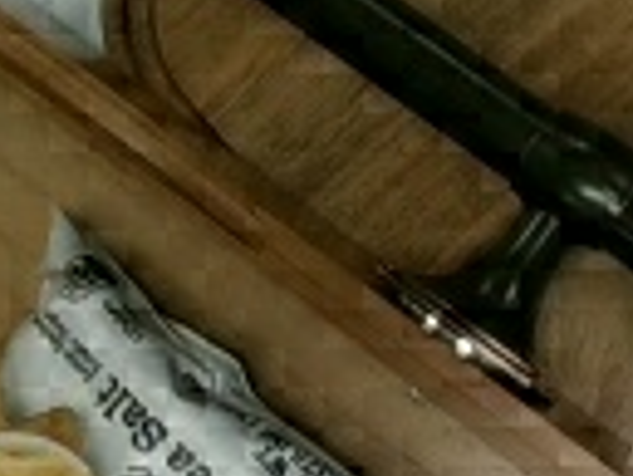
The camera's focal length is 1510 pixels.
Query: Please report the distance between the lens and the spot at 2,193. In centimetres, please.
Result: About 45.3 centimetres from the camera.
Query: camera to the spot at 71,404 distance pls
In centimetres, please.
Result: Estimated at 40.0 centimetres.
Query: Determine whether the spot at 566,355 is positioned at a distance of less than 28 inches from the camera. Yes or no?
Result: yes
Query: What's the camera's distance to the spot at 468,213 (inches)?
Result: The spot at 468,213 sits about 17.4 inches away.
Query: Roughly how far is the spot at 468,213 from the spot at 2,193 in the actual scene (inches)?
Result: 5.2 inches
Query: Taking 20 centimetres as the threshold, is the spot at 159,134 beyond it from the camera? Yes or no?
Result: yes
